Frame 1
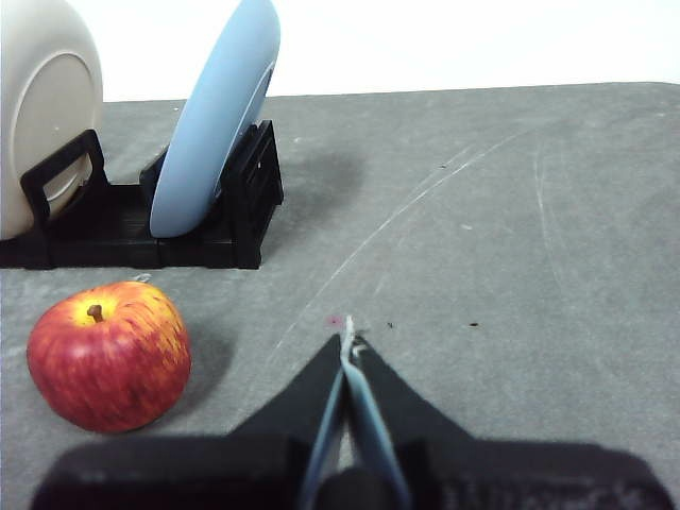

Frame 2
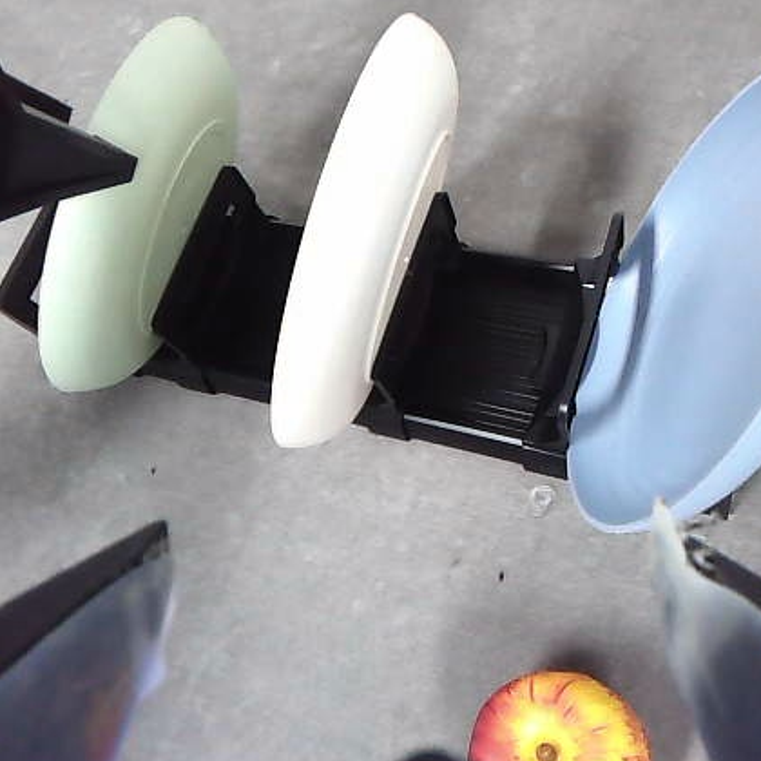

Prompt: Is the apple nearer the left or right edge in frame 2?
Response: Right

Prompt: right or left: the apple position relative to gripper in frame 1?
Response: Left

